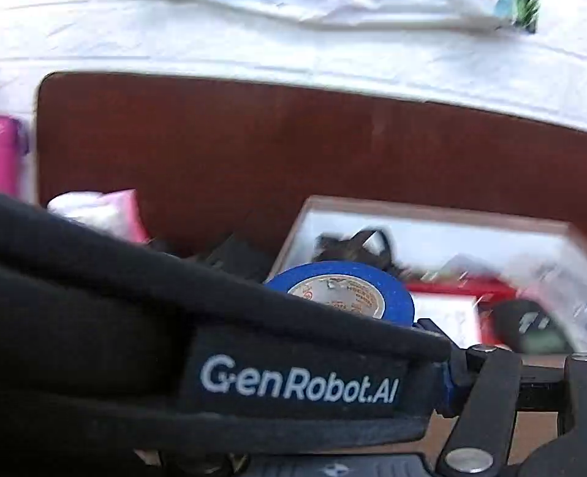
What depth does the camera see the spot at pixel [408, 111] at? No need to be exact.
46 cm
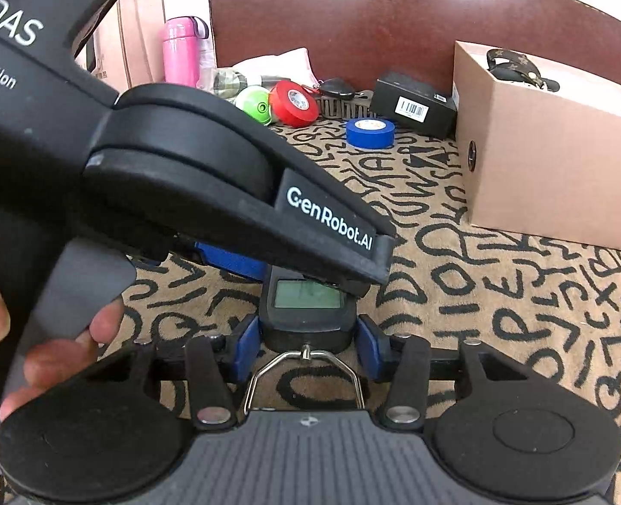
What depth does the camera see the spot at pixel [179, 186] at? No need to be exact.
5 cm
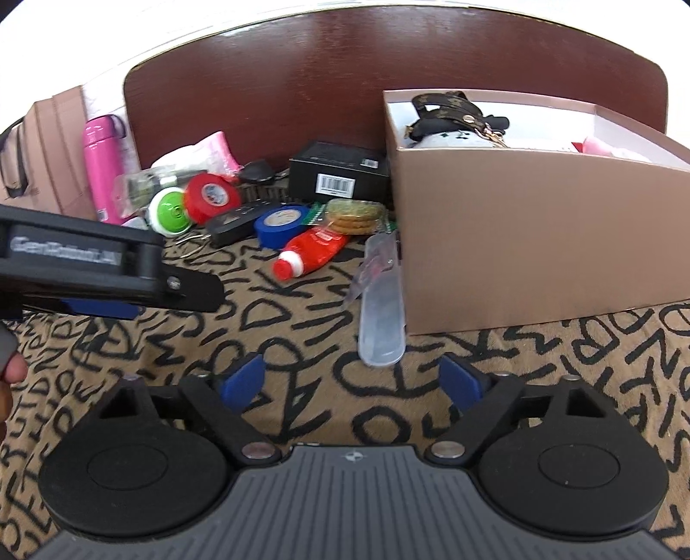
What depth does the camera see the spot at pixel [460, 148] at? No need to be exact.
12 cm
